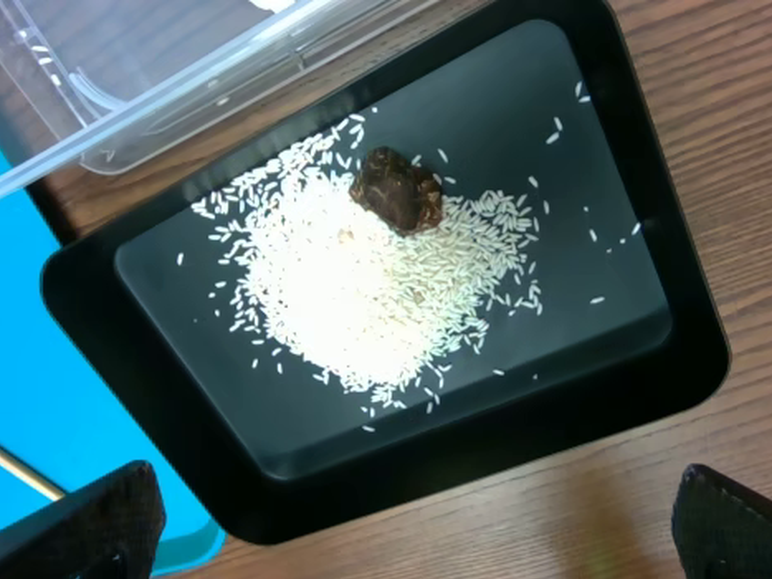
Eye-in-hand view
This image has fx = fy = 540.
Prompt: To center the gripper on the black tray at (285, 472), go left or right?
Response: Should be left.

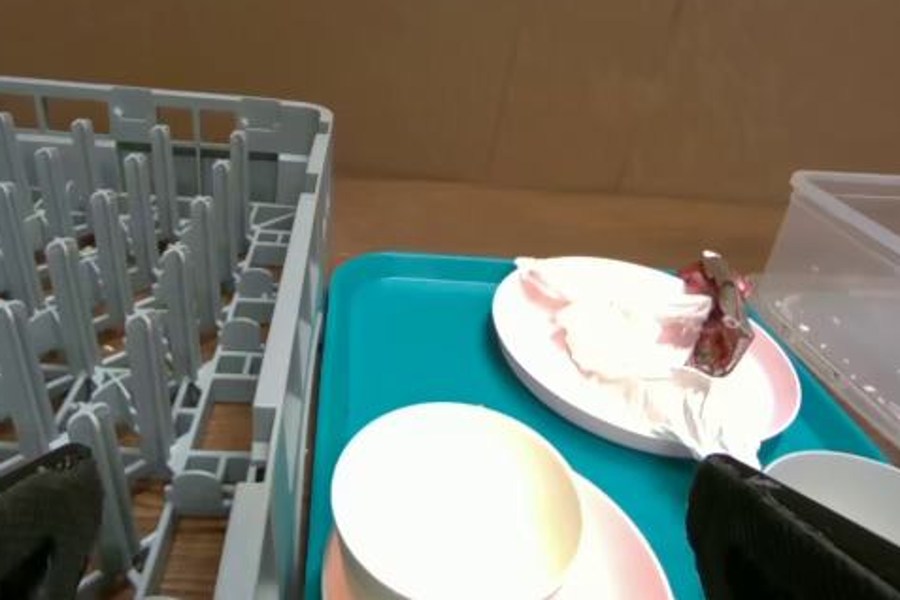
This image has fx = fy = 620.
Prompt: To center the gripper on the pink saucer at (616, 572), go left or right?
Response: Should be right.

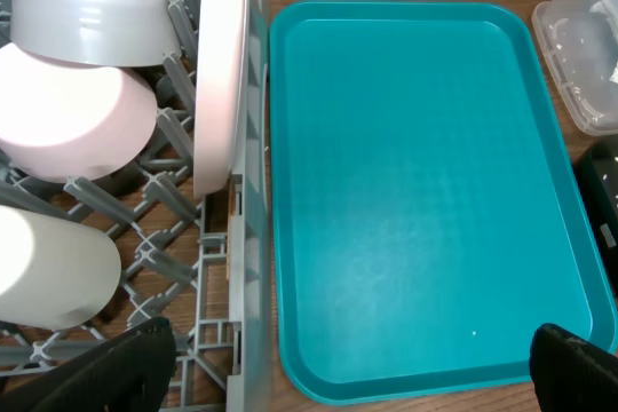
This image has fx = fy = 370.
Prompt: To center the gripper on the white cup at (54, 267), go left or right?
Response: Should be left.

